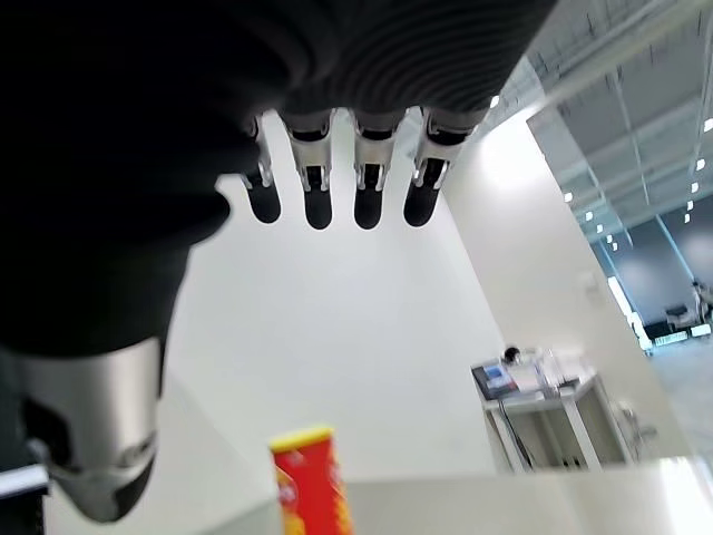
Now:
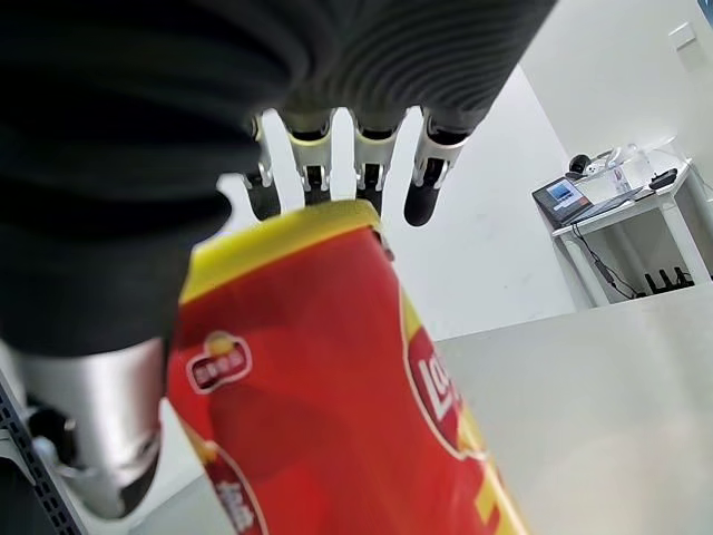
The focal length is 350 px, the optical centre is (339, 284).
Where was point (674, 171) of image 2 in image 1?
[577, 380]
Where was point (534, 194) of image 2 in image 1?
[473, 370]
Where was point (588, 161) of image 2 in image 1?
[519, 353]
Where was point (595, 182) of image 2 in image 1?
[522, 372]
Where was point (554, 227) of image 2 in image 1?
[486, 402]
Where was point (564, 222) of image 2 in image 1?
[495, 400]
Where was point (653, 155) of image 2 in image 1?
[564, 363]
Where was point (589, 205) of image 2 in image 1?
[516, 390]
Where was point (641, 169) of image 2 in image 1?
[555, 372]
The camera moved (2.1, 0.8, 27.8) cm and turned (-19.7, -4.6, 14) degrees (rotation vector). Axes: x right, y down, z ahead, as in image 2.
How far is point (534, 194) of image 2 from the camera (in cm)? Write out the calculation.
Same point in image 1: (473, 370)
Lens distortion: small
Corrected for the turn = (473, 370) rotated by (19.7, 4.6, -14) degrees = (508, 210)
Parallax in x = 508 - 534 = -26 px
Pixels from centre = 508 - 339 = 169 px
Depth = (focal length * move right - pixels from centre * move ahead) / parallax = (350 * 2.1 - 169 * 27.8) / (-26) = (735 - 4698.2) / (-26) = -3963.2 / (-26) = 152.4 cm
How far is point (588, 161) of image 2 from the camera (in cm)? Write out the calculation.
Same point in image 1: (519, 353)
Lens distortion: small
Corrected for the turn = (519, 353) rotated by (19.7, 4.6, -14) degrees = (556, 181)
Parallax in x = 556 - 588 = -32 px
Pixels from centre = 556 - 339 = 217 px
Depth = (focal length * move right - pixels from centre * move ahead) / parallax = (350 * 2.1 - 217 * 27.8) / (-32) = (735 - 6032.6) / (-32) = -5297.6 / (-32) = 165.6 cm
